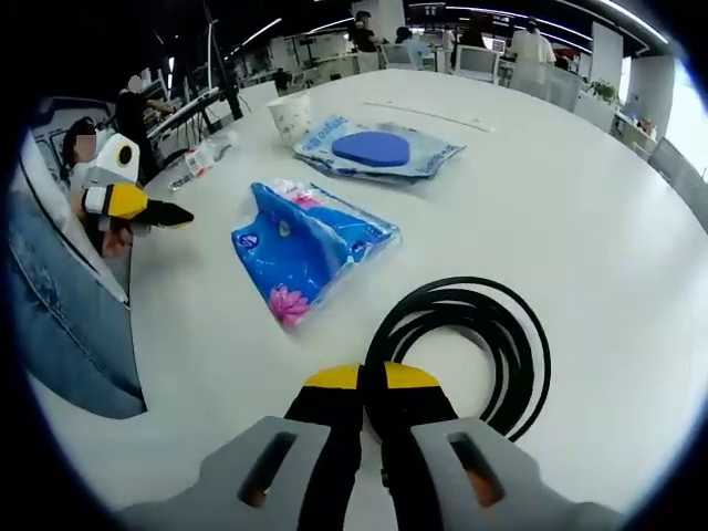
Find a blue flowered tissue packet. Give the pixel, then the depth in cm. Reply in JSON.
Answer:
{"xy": [304, 239], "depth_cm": 17.2}

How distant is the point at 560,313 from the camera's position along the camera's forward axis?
0.410ft

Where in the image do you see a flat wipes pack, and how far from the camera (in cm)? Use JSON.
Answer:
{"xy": [376, 149], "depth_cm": 26.1}

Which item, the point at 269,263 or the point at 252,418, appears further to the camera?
the point at 269,263

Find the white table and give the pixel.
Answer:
(576, 199)

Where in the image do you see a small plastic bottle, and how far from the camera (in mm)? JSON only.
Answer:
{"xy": [205, 158], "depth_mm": 342}

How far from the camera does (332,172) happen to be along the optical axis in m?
0.257

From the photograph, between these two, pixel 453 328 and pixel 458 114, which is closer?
pixel 453 328

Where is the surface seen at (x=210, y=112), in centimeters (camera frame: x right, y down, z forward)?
(-130.3, -120.5, 133.1)

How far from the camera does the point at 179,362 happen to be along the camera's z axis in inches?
5.24

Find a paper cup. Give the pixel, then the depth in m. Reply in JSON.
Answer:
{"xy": [290, 111], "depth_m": 0.279}

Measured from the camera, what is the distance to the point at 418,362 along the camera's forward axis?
126 millimetres

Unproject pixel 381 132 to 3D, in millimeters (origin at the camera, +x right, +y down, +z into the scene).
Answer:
(19, -172, 289)

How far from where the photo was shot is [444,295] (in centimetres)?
13.6

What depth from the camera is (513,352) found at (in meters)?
0.113

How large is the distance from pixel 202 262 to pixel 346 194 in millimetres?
169

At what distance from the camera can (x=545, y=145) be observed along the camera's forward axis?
282mm

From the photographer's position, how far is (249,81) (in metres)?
3.671

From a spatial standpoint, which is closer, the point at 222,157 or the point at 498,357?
the point at 498,357

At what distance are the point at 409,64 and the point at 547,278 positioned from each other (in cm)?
310.2

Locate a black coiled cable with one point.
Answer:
[505,332]

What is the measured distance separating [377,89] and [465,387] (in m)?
0.718

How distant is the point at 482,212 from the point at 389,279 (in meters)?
0.111
